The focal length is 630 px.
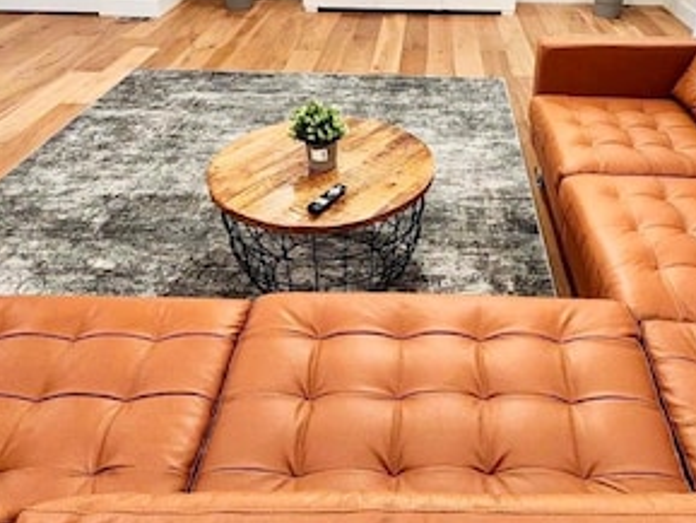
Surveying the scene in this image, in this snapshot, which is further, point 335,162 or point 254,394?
point 335,162

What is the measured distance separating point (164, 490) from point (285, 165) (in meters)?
1.09

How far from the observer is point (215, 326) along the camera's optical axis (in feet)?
4.97

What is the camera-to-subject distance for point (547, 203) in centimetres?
246

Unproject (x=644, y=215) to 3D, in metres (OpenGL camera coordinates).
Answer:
(0.87, 0.13, -1.74)

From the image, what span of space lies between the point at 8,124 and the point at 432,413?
10.0 ft

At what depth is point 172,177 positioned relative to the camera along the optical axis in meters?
2.91

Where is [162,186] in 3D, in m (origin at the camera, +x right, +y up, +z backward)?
(-0.78, 0.35, -2.85)

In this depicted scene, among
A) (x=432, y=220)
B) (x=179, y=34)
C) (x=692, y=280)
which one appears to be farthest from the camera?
(x=179, y=34)

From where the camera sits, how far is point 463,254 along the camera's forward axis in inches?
90.9

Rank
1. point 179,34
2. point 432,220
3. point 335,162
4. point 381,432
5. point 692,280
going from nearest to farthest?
point 381,432 → point 692,280 → point 335,162 → point 432,220 → point 179,34

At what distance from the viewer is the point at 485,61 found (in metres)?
3.94

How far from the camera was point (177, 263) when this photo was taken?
242cm

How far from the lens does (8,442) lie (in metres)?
1.31

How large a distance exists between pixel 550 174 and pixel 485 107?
4.09 ft

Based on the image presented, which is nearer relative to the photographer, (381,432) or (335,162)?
(381,432)

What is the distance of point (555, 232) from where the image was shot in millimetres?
2386

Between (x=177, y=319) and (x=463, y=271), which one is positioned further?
(x=463, y=271)

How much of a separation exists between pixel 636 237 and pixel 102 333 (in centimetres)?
134

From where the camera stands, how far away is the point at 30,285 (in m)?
2.36

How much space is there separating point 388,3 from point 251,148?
323 centimetres

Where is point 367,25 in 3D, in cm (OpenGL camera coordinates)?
(16, 184, -466)

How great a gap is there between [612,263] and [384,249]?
972 millimetres
